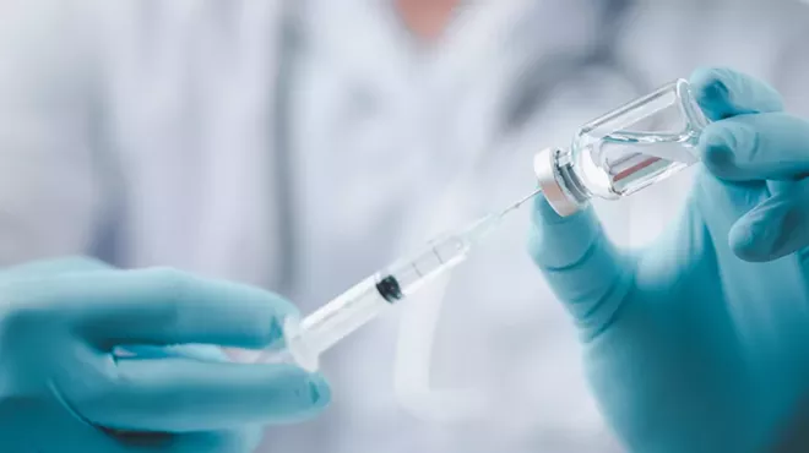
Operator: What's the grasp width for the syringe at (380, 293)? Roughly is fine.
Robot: It measures about 1 cm.
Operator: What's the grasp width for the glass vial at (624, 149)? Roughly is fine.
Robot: It measures about 2 cm.
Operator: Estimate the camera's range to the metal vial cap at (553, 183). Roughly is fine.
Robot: It's 31 cm away.
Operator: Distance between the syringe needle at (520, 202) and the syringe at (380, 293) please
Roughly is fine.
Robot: It comes to 5 cm.
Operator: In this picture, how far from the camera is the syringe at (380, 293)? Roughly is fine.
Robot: About 33 cm from the camera.
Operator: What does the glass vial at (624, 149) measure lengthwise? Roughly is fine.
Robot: That's around 5 cm.
